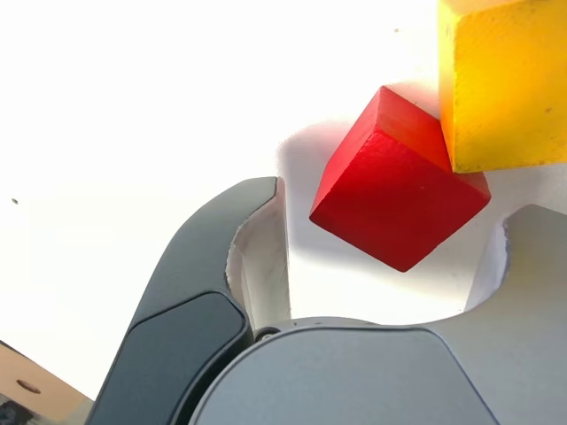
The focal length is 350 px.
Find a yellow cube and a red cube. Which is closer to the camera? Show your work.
Yellow cube: pixel (505, 84), depth ≈ 8.1 cm
Red cube: pixel (394, 199), depth ≈ 10.4 cm
Compare the depths: 8.1 < 10.4
Closer: yellow cube
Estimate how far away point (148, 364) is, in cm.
6.2
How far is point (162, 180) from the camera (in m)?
0.18
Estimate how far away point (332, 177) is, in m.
0.12
